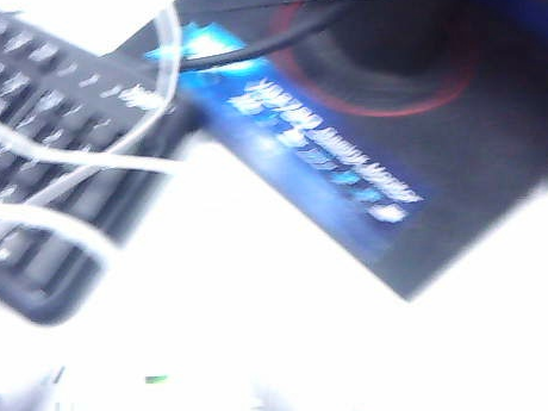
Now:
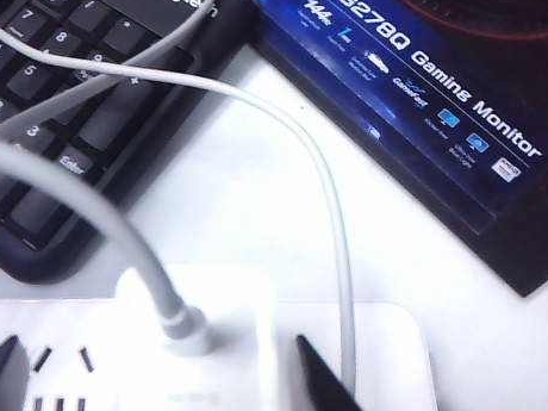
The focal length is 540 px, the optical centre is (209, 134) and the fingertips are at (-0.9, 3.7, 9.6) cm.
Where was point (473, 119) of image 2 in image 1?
[369, 177]
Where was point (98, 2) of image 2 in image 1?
[83, 107]
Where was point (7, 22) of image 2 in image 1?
[16, 124]
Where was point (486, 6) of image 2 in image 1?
[374, 92]
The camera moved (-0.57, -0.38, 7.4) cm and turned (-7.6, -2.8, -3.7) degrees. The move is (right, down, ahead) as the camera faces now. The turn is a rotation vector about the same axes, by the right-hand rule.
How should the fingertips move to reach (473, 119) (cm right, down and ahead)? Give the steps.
In image 1: (369, 177)
Lens distortion: small
Corrected for the turn = (369, 177) rotated by (7.6, 2.8, 3.7) degrees = (397, 117)
Disparity in x = 397 - 473 = -76 px
Pixels from centre = 397 - 209 = 188 px
Depth = (focal length · move right - pixels from centre · move ahead) / disparity = (540 · (-0.57) - 188 · 7.4) / (-76) = (-307.8 - 1391.2) / (-76) = -1699 / (-76) = 22.4 cm
Right of the camera = (x - centre x) · depth / focal length = (473 - 209) · 22.4 / 540 = 11.0 cm
Down from the camera = (y - centre y) · depth / focal length = (119 - 134) · 22.4 / 540 = -0.6 cm
Offset = (right, down, depth) - fingertips = (11.0, -0.6, 22.4) - (-0.9, 3.7, 9.6) = (11.9, -4.3, 12.8) cm
If I closed now, would that point be between the fingertips? no
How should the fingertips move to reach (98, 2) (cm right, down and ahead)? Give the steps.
In image 1: (83, 107)
Lens distortion: small
Corrected for the turn = (83, 107) rotated by (7.6, 2.8, 3.7) degrees = (113, 28)
Disparity in y = 28 - 2 = 26 px
Pixels from centre = 28 - 134 = -106 px
Depth = (focal length · move down - pixels from centre · move ahead) / disparity = (540 · (-0.38) - (-106) · 7.4) / 26 = (-205.2 - (-784.4)) / 26 = 579.2 / 26 = 22.3 cm
Right of the camera = (x - centre x) · depth / focal length = (98 - 209) · 22.3 / 540 = -4.6 cm
Down from the camera = (y - centre y) · depth / focal length = (2 - 134) · 22.3 / 540 = -5.5 cm
Offset = (right, down, depth) - fingertips = (-4.6, -5.5, 22.3) - (-0.9, 3.7, 9.6) = (-3.7, -9.2, 12.7) cm
If I closed now, would that point be between the fingertips? no
